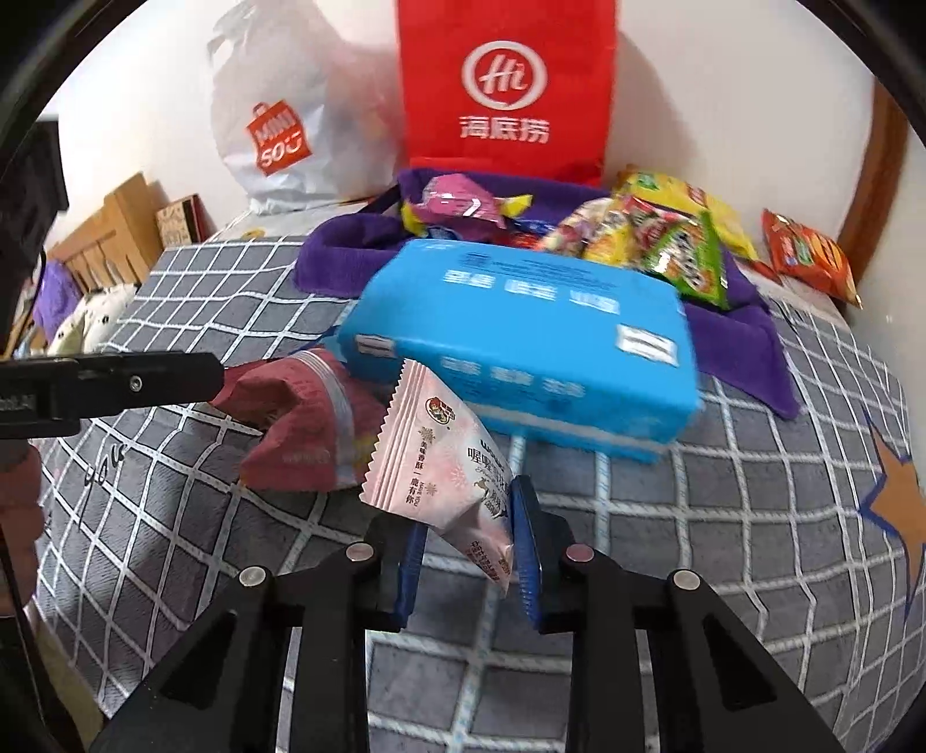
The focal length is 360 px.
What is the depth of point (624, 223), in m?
0.21
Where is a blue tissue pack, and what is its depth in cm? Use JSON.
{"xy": [561, 351], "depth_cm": 13.2}
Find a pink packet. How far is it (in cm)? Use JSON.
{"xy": [438, 471], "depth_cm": 9.5}
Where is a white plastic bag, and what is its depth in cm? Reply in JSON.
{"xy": [307, 124], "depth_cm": 28.8}
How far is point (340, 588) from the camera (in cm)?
6.4
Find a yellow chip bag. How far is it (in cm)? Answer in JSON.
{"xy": [660, 189], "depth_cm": 31.8}
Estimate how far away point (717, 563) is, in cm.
12.4
